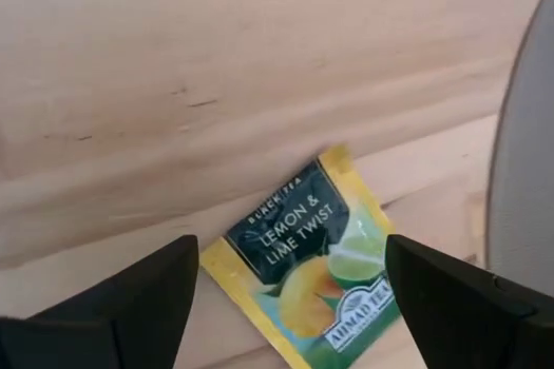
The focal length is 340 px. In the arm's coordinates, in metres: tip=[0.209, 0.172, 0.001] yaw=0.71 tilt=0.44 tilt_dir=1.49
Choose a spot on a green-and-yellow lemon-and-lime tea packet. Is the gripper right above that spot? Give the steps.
Green-and-yellow lemon-and-lime tea packet: pixel (294, 263)
Going straight down, the gripper lands at: (281, 244)
Gap right in the picture: about 0.006 m
Gap up in the picture: about -0.007 m
Picture right, in the arm's axes = (cos(yaw), sin(yaw)) = (cos(0.71), sin(0.71)) = (0.758, 0.652)
Picture up, in the arm's axes = (-sin(yaw), cos(yaw)) = (-0.652, 0.758)
Move = gap right * picture right + gap up * picture up = 0.006 * (0.758, 0.652) + (-0.007) * (-0.652, 0.758) = (0.009, -0.001) m
Goal = tip + move = (0.209, 0.172) + (0.009, -0.001) = (0.218, 0.171) m
Length of the move = sqrt(0.009^2 + (-0.001)^2) = 0.009 m
Lined up (within 0.02 m)? 0.009 < 0.02, so yes
